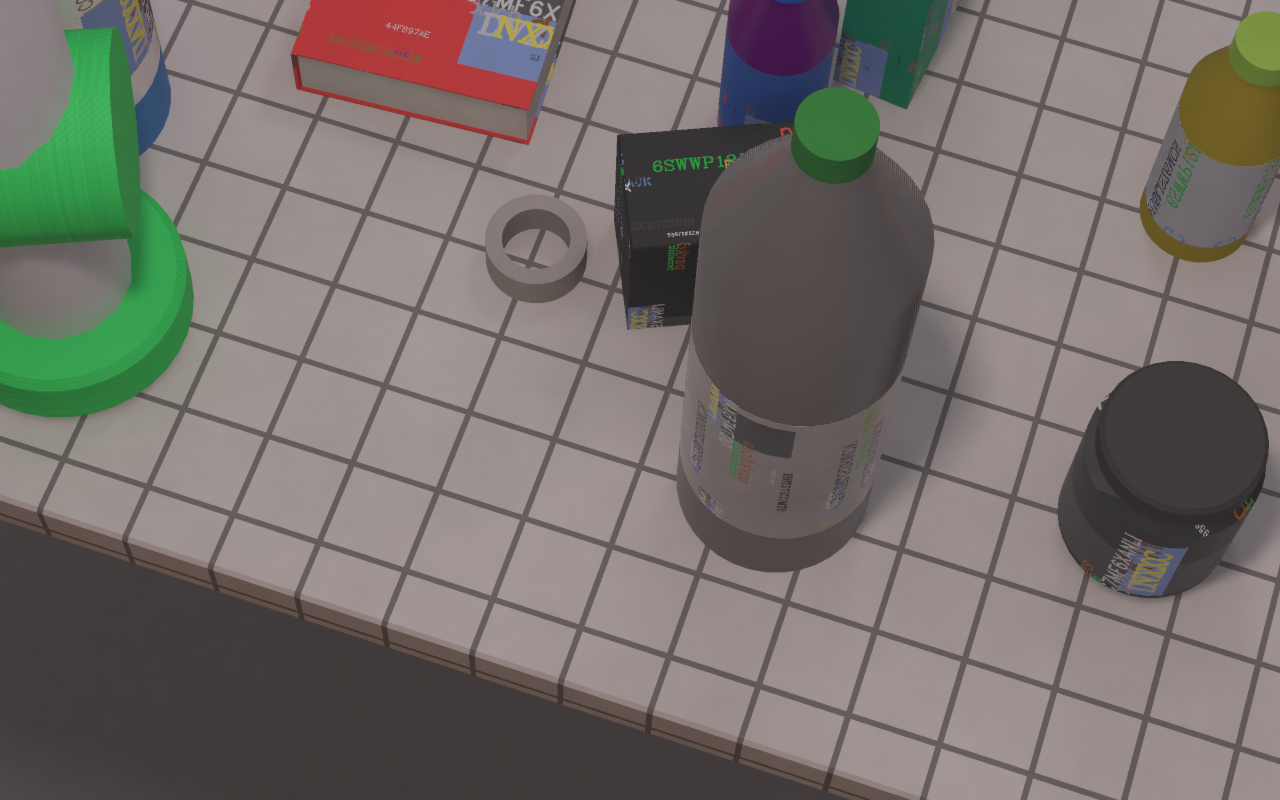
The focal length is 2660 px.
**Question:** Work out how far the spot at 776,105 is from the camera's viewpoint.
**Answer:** About 4.0 feet.

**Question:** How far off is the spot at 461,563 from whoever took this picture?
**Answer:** About 3.9 feet.

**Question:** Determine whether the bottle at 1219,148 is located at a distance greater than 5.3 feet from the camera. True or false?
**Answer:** False.

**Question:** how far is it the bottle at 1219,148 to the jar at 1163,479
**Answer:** About 0.5 feet.

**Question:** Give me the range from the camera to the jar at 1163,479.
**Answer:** About 3.6 feet.

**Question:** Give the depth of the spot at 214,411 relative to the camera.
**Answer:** About 4.0 feet.

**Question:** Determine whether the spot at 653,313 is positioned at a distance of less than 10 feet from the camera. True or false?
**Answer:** True.

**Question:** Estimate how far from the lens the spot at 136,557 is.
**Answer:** About 4.0 feet.

